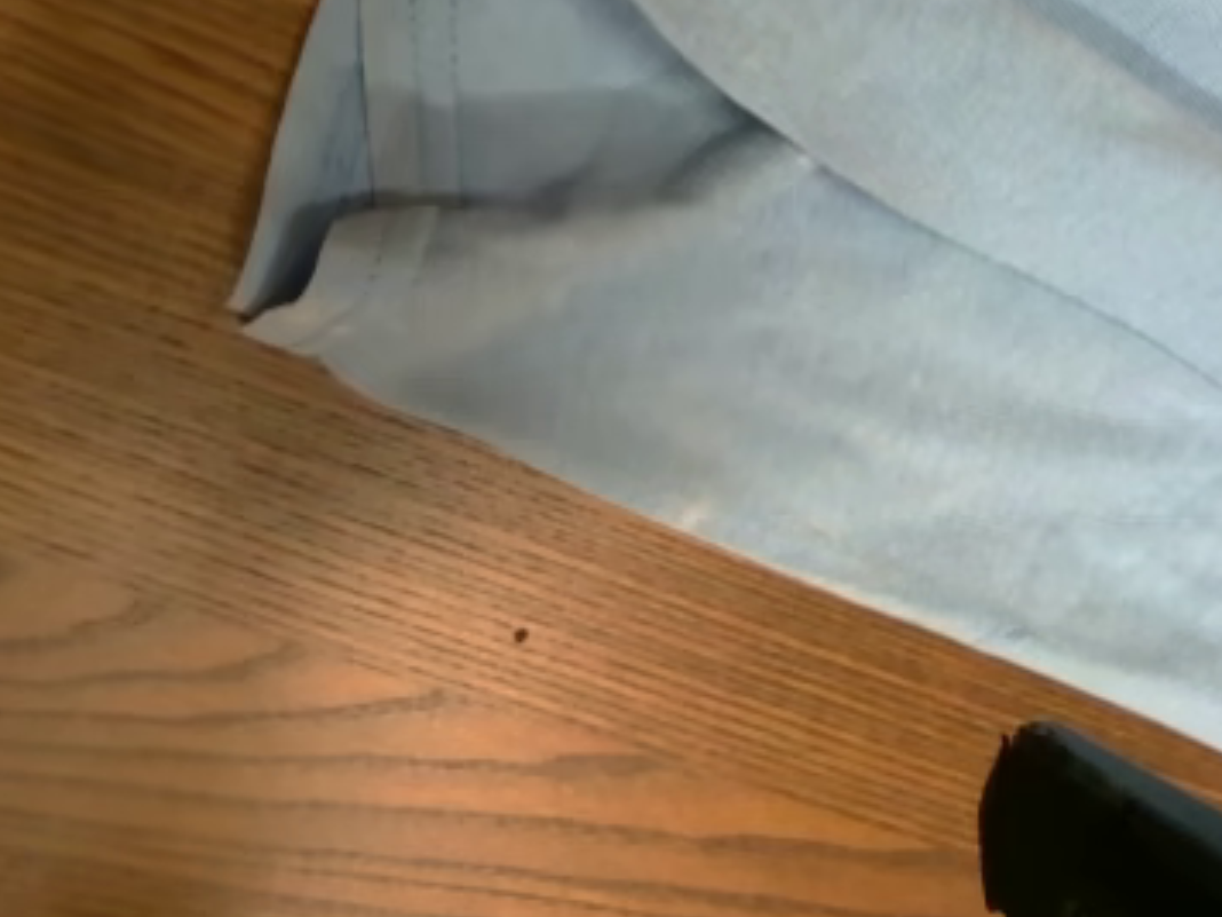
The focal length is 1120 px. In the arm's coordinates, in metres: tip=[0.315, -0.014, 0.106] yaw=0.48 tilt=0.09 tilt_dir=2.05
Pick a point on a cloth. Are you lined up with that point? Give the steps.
Cloth: at (918, 176)
Spot straight below the gripper: (462, 337)
Error right in the picture ≈ 0.075 m
Error up in the picture ≈ 0.031 m
Picture right, in the arm's axes = (cos(yaw), sin(yaw)) = (cos(0.48), sin(0.48)) = (0.887, 0.462)
Picture up, in the arm's axes = (-sin(yaw), cos(yaw)) = (-0.462, 0.887)
Move = error right * picture right + error up * picture up = 0.075 * (0.887, 0.462) + 0.031 * (-0.462, 0.887) = (0.052, 0.062) m
Goal = tip + move = (0.315, -0.014) + (0.052, 0.062) = (0.367, 0.048) m
Length of the move = sqrt(0.052^2 + 0.062^2) = 0.081 m
Lined up (within 0.02 m)? 0.081 >= 0.02, so no
